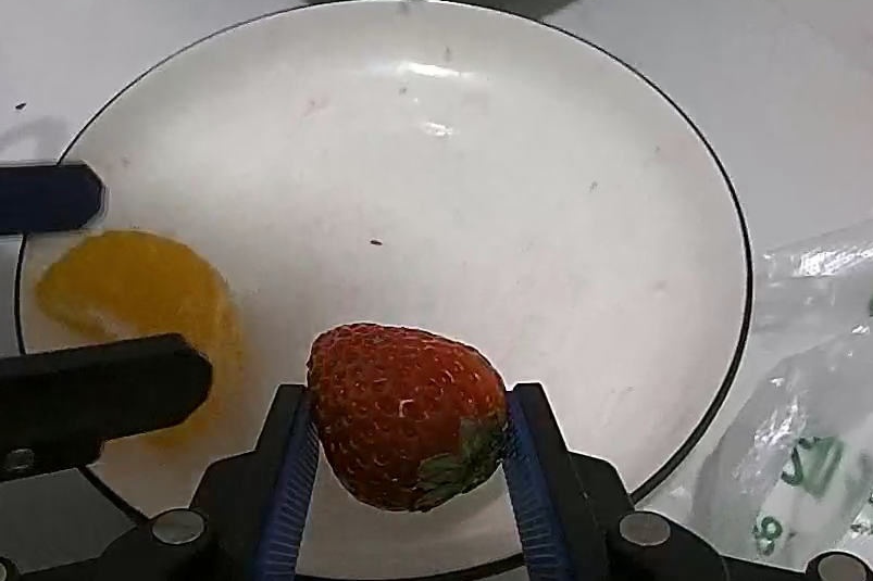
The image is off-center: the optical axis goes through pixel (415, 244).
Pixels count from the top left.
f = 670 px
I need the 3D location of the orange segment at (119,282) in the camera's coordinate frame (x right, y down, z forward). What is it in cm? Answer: (-6.7, 1.3, 14.6)
